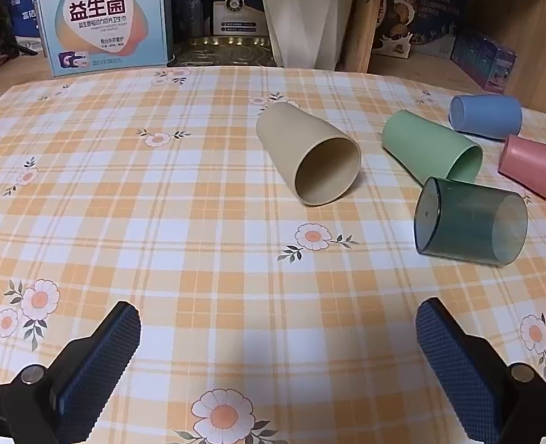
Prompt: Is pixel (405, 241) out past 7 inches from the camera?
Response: Yes

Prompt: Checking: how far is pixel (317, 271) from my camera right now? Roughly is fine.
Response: 11 inches

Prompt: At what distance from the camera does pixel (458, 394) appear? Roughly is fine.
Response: 3 inches

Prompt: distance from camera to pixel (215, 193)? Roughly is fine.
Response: 13 inches

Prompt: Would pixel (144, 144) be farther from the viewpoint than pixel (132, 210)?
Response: Yes

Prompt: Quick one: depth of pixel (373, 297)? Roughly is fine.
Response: 10 inches

